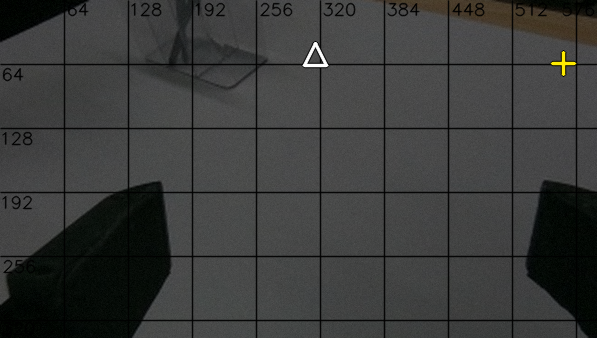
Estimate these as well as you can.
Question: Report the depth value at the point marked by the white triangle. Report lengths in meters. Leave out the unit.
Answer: 0.385

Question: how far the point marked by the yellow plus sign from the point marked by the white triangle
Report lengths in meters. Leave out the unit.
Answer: 0.216

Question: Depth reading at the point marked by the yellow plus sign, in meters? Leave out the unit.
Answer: 0.329

